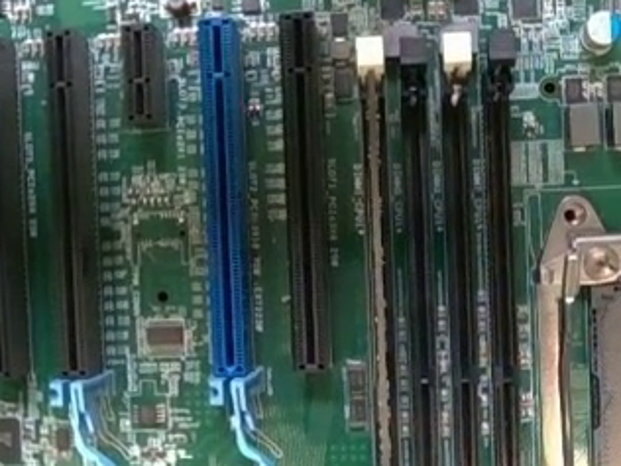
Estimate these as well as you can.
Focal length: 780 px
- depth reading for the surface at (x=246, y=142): 8.0 in
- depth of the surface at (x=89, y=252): 8.1 in
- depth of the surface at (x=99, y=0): 8.2 in
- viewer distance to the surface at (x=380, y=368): 7.8 in
